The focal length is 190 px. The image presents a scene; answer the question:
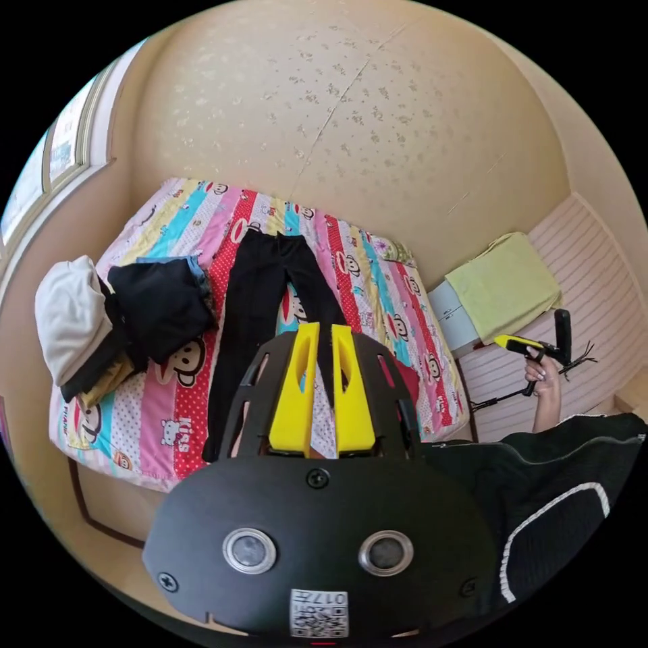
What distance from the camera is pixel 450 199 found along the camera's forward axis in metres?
1.098

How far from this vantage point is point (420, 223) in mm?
1320

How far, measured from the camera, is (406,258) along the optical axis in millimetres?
1389

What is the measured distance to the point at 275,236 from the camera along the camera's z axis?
0.852 m

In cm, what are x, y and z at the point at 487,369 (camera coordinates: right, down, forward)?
(184.4, 43.8, 170.1)

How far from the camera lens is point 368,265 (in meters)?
1.146

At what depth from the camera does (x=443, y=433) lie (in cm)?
79.8

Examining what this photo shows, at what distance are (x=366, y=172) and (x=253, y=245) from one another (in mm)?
887

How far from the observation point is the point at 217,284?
0.612m

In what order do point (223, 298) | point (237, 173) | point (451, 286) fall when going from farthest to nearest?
point (451, 286) > point (237, 173) > point (223, 298)

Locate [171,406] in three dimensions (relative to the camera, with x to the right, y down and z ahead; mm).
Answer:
(-423, 205, 392)

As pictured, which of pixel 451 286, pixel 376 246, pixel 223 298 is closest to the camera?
pixel 223 298

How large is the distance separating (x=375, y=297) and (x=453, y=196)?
3.715 feet

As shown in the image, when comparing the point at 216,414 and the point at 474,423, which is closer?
the point at 216,414

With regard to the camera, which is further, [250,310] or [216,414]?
[250,310]

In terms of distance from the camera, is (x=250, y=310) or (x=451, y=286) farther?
(x=451, y=286)

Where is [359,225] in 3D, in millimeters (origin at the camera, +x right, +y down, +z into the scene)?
(254, -818, 1327)

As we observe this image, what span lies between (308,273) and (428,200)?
1.171 metres

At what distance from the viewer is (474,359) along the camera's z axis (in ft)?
6.035

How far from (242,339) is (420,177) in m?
1.483

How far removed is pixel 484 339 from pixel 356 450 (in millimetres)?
2165

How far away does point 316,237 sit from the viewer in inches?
40.82

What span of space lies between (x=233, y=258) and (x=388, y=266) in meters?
1.017
